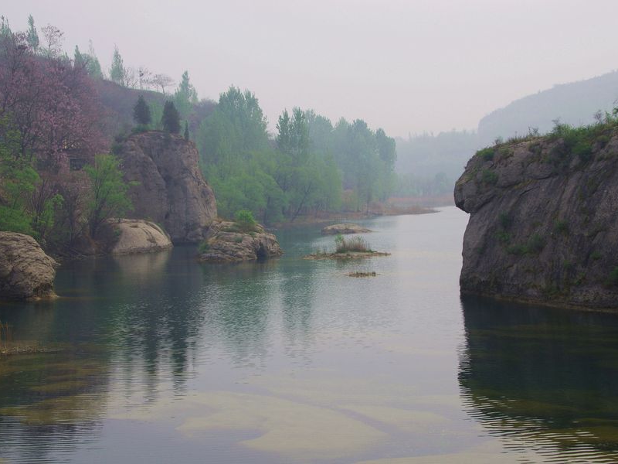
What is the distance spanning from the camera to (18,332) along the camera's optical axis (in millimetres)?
29969

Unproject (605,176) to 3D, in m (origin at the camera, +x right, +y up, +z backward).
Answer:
(14.39, 2.68, -33.28)

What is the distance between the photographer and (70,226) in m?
66.6

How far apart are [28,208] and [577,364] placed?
48.4 meters

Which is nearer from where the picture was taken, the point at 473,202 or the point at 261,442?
the point at 261,442

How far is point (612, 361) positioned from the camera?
23.4 m

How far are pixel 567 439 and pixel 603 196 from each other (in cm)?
2017

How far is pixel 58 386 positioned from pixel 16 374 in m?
2.32

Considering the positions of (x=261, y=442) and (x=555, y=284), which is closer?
(x=261, y=442)

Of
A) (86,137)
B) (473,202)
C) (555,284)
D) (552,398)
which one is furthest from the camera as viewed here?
(86,137)

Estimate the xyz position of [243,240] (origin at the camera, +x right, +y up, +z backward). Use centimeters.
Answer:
(-622, -78, -6578)

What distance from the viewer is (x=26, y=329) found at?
31.0 meters

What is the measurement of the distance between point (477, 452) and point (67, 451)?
9.16m

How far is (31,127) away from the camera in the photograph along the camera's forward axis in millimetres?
67245

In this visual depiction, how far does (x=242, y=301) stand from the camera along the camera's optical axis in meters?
39.5

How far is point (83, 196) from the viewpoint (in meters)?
67.9

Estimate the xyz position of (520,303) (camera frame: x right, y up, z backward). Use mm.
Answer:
(10963, -3709, -35605)

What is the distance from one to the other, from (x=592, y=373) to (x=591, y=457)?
330 inches

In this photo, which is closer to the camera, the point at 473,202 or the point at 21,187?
the point at 473,202

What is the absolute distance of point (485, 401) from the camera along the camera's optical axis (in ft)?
63.5

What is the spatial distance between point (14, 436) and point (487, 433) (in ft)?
37.2

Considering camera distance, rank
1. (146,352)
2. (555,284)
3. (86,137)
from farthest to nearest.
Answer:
(86,137), (555,284), (146,352)

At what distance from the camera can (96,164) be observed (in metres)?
73.4
